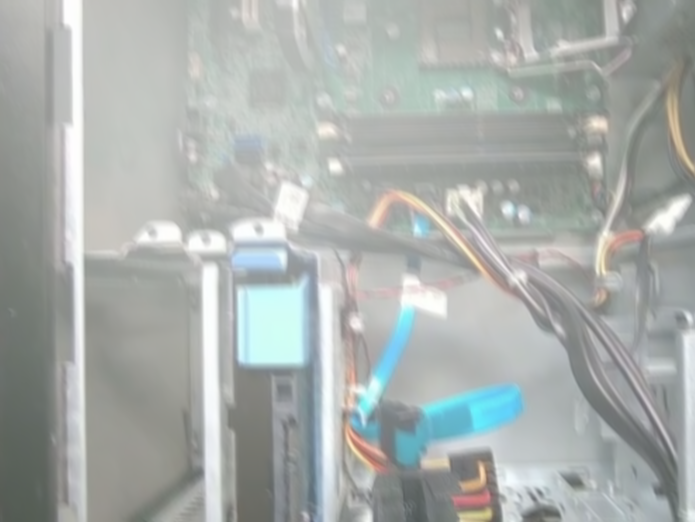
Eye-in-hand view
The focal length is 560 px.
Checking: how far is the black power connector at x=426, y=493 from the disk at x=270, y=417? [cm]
~6.6 centimeters.
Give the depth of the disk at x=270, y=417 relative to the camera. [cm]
~19.0 centimeters.
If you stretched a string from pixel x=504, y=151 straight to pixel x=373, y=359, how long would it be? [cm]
~14.3 centimeters.
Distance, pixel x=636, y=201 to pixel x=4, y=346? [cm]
~31.9 centimeters.
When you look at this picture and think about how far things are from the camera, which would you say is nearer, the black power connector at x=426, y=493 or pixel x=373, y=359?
The black power connector at x=426, y=493.
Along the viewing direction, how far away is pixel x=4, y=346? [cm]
~17.5 centimeters.
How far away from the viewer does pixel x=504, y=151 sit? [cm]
~31.4 centimeters.
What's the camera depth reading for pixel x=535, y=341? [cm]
~33.2 centimeters.
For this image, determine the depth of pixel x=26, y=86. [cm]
~17.9 centimeters.
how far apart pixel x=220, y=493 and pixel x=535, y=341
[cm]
~21.5 centimeters.
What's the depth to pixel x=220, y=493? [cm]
~18.8 centimeters.
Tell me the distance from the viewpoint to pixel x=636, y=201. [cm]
~32.2 centimeters.
